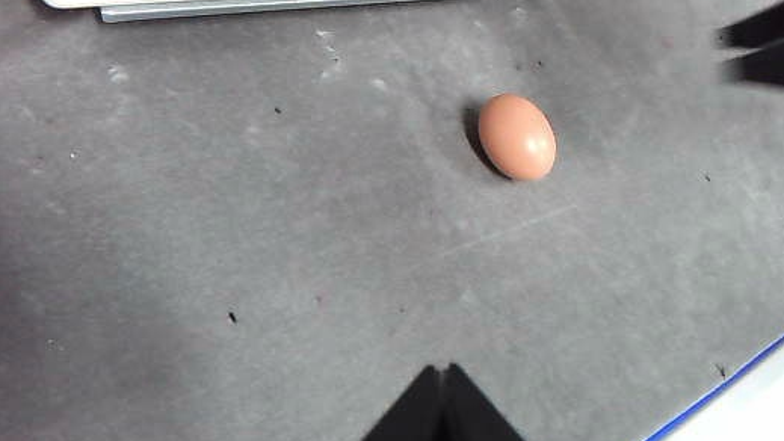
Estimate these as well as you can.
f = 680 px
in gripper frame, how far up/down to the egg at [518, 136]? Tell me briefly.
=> Go 30 mm down.
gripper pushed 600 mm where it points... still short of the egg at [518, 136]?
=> no
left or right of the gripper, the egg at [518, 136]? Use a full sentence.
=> The side of the gripper that the egg at [518, 136] is on is the right.
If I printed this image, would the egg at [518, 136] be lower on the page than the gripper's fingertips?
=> No.
